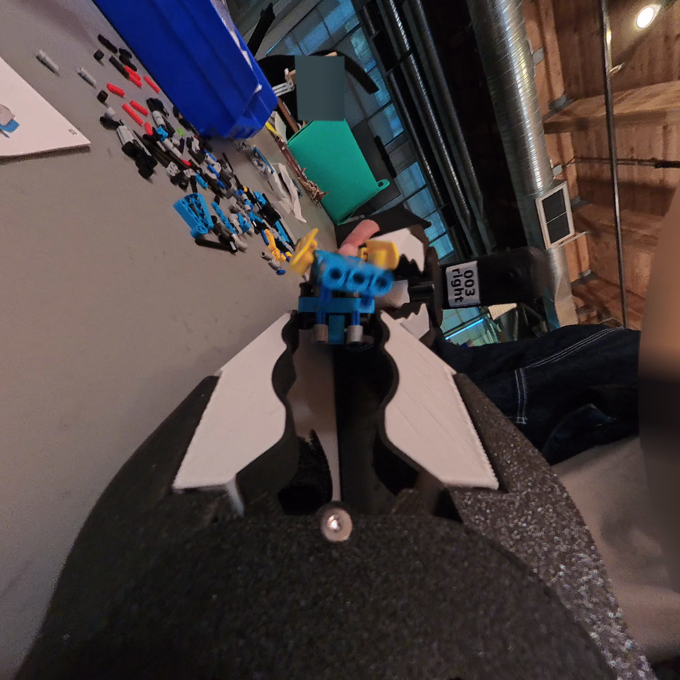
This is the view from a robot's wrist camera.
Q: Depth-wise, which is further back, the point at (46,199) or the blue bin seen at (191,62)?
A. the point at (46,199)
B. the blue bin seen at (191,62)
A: B
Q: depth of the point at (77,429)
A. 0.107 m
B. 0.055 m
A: A
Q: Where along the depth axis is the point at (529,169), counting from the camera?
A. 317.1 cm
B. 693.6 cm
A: A
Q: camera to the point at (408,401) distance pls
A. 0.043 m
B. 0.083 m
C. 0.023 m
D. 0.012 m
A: B
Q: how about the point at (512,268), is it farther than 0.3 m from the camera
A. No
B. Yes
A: A
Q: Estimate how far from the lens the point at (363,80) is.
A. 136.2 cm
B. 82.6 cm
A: A
